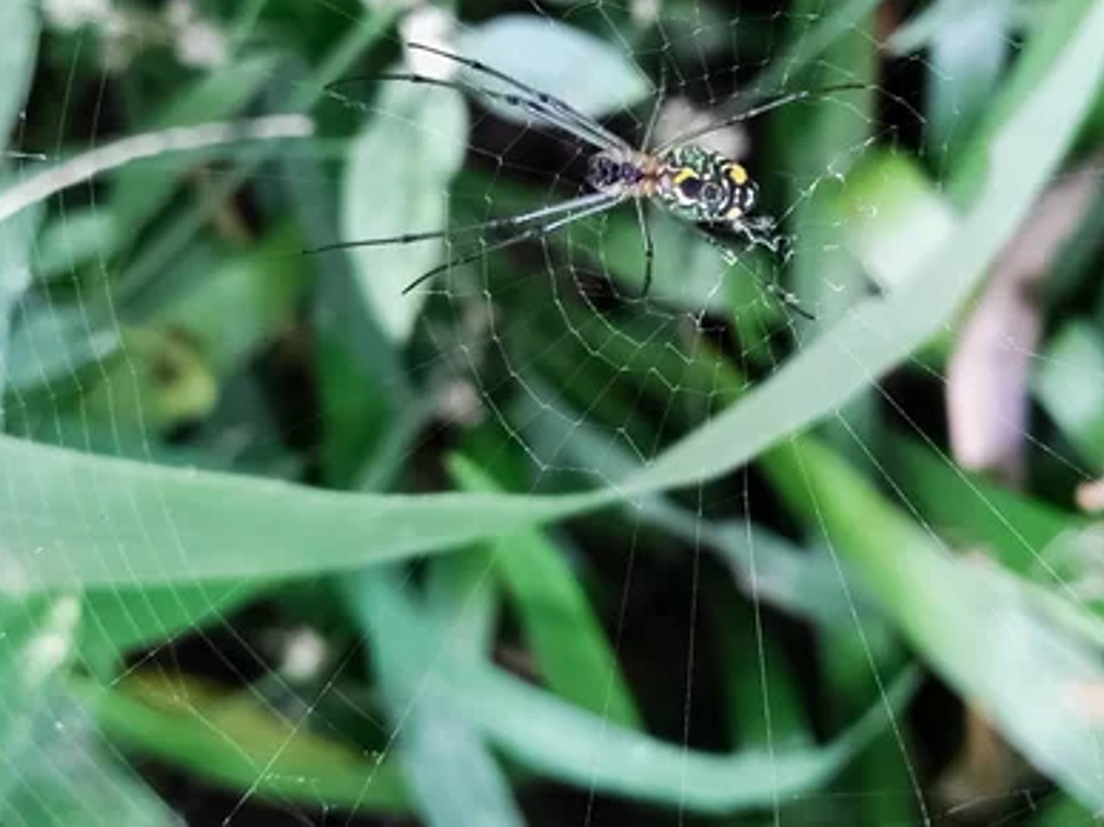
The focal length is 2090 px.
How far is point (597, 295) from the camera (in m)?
0.155
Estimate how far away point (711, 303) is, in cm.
15.1
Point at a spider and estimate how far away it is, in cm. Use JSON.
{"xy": [609, 175], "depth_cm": 16.4}
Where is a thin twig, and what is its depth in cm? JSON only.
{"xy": [95, 169], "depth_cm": 14.6}
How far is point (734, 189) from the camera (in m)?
0.155
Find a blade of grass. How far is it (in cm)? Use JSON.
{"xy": [241, 745], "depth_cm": 14.5}
